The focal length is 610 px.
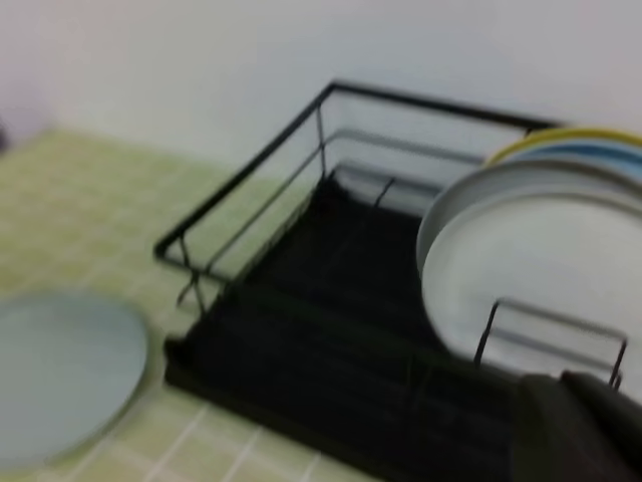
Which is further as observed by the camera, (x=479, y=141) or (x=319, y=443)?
(x=479, y=141)

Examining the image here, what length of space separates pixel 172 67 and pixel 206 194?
0.440 feet

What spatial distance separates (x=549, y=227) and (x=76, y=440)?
347 mm

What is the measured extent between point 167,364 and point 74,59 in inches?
16.13

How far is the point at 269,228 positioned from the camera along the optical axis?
0.610m

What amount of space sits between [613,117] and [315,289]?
10.74 inches

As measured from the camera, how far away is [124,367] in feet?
1.580

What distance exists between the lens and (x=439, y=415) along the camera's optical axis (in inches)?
17.18

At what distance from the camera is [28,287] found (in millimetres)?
556

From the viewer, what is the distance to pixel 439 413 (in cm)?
43.8

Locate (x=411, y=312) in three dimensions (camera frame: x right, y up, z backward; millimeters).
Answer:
(85, -45, -509)

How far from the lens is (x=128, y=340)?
502 mm

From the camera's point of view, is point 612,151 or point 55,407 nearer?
point 612,151

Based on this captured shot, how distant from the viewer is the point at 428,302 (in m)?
0.429

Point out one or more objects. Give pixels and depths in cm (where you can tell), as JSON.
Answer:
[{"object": "shelf", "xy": [322, 330]}, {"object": "plate", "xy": [60, 372], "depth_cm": 48.1}]

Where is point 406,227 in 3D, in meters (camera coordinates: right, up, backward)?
(0.093, 0.030, -0.587)

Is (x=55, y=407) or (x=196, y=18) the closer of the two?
(x=55, y=407)

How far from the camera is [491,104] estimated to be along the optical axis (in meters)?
0.511
